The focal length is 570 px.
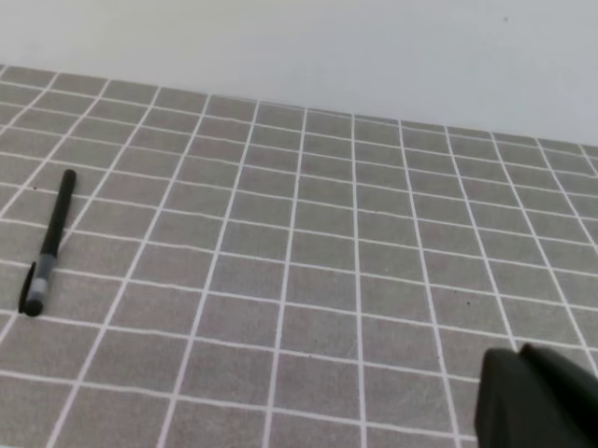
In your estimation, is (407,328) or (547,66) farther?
(547,66)

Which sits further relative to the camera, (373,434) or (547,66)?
(547,66)

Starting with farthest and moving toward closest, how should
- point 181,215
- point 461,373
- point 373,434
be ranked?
point 181,215 > point 461,373 > point 373,434

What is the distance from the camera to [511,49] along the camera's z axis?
0.534 metres

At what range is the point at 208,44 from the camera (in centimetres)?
53.7

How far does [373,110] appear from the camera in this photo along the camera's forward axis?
22.84 inches

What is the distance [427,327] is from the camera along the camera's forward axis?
0.354 metres

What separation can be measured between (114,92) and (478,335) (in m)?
0.390

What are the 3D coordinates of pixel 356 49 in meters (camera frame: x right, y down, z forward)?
(0.063, -0.180, 0.538)

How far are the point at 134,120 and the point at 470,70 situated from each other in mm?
319

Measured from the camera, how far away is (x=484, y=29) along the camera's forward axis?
0.522m

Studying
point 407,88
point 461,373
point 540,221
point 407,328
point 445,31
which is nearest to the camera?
point 461,373

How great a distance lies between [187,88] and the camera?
22.24 inches

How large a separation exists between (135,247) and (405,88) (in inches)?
12.85

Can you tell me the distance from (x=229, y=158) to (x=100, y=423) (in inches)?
10.44

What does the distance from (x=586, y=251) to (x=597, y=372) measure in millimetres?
135

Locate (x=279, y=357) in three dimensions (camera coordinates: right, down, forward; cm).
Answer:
(-0.5, 6.6, 31.7)

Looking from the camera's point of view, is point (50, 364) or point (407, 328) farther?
point (407, 328)

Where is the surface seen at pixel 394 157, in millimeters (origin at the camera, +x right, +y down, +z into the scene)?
(98, -77, 526)

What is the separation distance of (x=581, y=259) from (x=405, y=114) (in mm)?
231

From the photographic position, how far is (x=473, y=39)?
52.9cm

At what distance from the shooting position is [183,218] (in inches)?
15.95

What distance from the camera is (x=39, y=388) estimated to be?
0.280 metres
